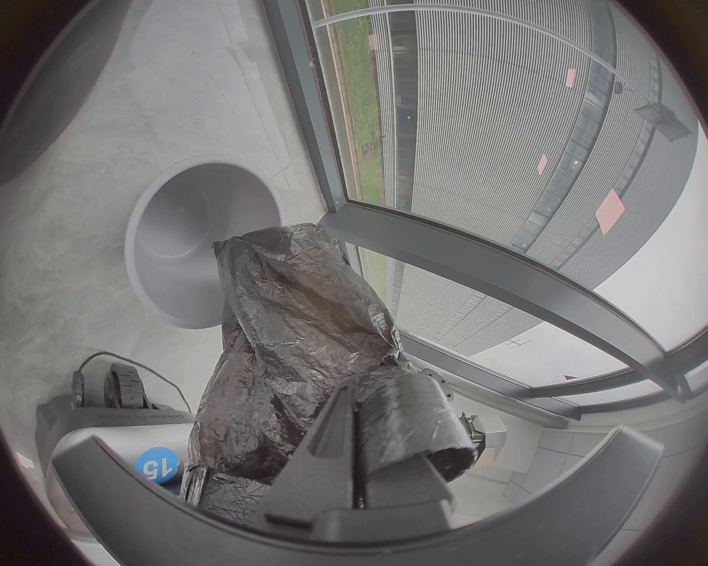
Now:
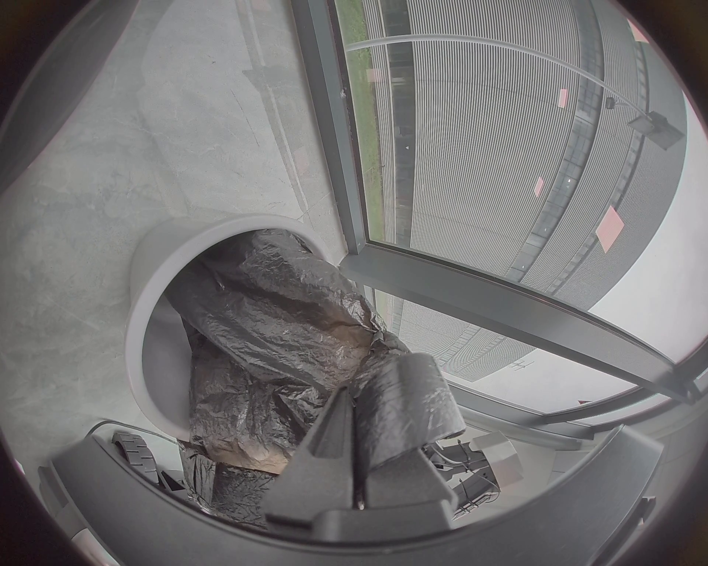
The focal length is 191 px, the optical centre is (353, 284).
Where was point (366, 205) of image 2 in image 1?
[342, 164]
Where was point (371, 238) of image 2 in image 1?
[350, 197]
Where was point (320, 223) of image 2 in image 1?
[297, 181]
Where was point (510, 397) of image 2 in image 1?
[498, 366]
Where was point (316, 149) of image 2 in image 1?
[289, 115]
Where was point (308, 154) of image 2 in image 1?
[281, 119]
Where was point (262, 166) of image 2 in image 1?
[238, 131]
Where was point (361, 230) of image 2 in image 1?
[338, 188]
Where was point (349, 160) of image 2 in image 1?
[321, 122]
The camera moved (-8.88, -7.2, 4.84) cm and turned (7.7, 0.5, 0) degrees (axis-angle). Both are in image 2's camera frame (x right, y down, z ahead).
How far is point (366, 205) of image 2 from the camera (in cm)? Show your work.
Same point in image 1: (342, 164)
Lens distortion: too large to triangulate
Estimated depth ≈ 62.6 cm
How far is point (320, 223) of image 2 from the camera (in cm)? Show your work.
Same point in image 1: (297, 181)
Lens distortion: too large to triangulate
Estimated depth ≈ 54.7 cm
